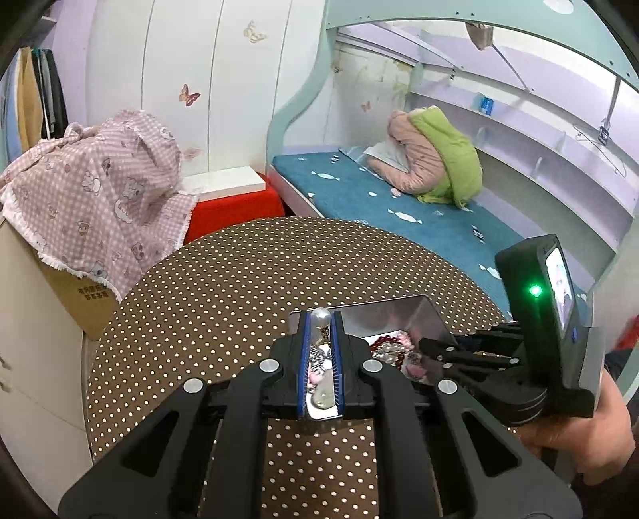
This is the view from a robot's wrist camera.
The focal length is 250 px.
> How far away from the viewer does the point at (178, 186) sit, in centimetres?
roughly 104.1 cm
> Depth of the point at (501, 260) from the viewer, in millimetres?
roughly 106 mm
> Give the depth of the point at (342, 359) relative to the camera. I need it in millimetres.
roughly 84 mm
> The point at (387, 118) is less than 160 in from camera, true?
yes
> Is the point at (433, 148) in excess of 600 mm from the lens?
yes
